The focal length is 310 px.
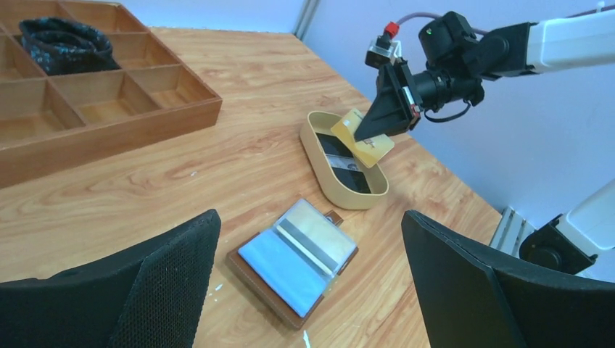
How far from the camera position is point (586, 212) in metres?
0.367

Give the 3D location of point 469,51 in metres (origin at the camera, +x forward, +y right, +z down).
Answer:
(0.431, 0.218, -0.175)

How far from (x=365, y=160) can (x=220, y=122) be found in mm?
230

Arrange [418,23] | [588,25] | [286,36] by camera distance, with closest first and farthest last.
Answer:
1. [588,25]
2. [418,23]
3. [286,36]

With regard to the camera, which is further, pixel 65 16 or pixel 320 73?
pixel 320 73

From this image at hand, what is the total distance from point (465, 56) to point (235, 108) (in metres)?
0.359

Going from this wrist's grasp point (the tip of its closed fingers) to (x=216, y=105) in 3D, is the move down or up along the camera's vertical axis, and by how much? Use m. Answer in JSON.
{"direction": "up", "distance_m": 0.120}

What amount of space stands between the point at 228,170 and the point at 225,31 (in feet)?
1.430

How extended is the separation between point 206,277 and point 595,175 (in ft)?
2.509

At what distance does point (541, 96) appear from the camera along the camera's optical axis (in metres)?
0.619

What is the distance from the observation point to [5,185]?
287 mm

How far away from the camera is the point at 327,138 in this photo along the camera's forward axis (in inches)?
21.97

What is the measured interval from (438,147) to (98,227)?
0.716 m

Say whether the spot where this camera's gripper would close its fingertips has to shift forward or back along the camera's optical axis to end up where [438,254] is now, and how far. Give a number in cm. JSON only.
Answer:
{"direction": "back", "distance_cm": 4.2}

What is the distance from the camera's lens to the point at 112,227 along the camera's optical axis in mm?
307

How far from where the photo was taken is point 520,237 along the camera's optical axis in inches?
25.21

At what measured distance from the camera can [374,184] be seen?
1.679 ft

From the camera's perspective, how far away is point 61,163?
31.5 centimetres

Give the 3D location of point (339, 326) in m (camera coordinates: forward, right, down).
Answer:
(0.337, 0.028, 0.162)

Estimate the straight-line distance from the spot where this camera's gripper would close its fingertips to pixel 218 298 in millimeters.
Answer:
206

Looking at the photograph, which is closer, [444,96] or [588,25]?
[588,25]

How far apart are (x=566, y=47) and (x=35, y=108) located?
0.610m

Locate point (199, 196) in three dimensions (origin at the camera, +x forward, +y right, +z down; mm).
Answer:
(375, -136, 24)

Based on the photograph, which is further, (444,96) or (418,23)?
(418,23)

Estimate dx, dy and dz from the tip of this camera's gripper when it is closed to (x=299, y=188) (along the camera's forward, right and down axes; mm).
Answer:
(311, -19, -3)

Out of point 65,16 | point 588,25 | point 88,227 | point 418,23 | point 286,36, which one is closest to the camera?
point 88,227

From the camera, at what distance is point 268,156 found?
47.8cm
